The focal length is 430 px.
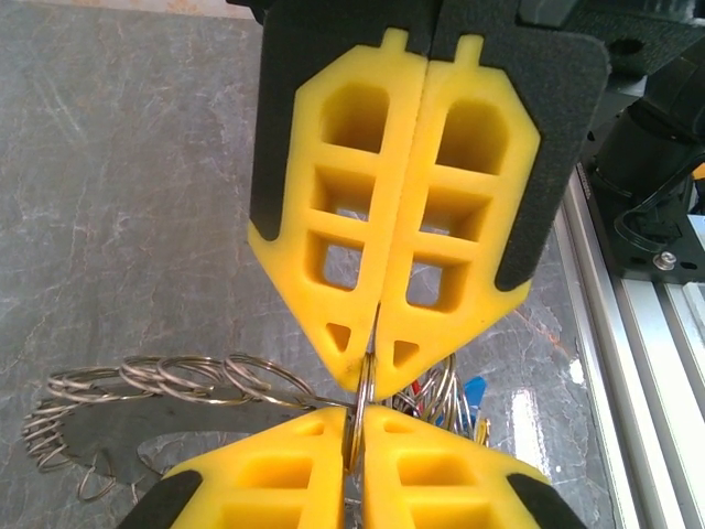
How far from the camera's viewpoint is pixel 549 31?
0.061 meters

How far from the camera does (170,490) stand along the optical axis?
0.061 meters

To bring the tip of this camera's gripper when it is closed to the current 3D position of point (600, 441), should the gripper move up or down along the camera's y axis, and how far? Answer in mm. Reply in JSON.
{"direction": "down", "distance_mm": 63}

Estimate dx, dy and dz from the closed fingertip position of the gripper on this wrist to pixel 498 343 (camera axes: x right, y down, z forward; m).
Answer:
(0.095, 0.015, 0.180)

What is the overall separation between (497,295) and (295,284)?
35mm

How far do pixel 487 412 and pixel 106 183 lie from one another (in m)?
0.335

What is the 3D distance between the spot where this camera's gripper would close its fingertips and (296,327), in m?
0.187

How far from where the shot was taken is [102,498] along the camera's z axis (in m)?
0.217

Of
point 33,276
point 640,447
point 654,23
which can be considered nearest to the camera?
point 654,23

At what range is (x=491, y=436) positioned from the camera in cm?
23.9

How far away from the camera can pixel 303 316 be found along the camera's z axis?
80 millimetres

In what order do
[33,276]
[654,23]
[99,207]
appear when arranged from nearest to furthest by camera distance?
[654,23] → [33,276] → [99,207]

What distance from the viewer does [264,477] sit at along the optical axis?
7.3 cm

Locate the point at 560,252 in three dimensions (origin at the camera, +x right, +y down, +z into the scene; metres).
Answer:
(0.158, -0.009, 0.319)

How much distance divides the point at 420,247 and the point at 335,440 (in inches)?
1.42

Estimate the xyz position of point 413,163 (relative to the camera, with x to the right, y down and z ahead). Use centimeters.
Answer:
(1.1, -1.6, 6.9)

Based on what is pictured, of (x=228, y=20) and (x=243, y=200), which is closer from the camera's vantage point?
(x=243, y=200)

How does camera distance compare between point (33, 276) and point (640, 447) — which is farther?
point (33, 276)

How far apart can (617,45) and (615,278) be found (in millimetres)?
263

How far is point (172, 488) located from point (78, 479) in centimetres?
21.1

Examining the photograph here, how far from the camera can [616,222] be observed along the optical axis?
325 mm

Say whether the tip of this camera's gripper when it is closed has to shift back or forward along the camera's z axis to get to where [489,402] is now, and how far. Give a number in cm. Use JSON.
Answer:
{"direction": "forward", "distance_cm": 15.7}

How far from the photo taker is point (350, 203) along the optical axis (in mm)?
84

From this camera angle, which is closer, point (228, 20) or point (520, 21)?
point (520, 21)

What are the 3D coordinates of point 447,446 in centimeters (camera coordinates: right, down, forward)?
(1.7, 3.0, 7.2)

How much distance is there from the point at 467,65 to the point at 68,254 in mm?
330

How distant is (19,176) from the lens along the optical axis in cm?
35.7
